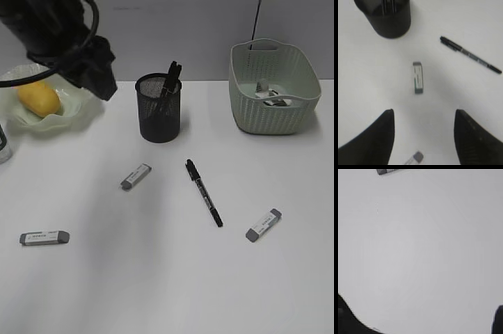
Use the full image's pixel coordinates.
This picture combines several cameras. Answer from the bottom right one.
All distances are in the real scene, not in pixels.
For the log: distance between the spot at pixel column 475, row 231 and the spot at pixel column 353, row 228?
about 0.126 meters
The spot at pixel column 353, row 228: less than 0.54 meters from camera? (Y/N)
Y
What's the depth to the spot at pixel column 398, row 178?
about 0.382 meters
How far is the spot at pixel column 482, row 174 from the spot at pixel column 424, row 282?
about 0.138 meters
